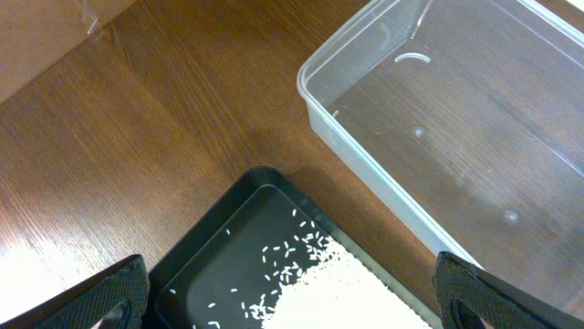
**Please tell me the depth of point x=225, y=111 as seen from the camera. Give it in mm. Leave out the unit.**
330

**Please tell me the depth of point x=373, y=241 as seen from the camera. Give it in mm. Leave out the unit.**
289

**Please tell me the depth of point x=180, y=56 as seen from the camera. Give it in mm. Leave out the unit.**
351

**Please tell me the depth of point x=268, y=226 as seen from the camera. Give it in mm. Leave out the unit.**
295

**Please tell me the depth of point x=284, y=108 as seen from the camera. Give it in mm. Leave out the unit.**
328

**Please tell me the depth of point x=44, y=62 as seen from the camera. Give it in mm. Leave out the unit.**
346

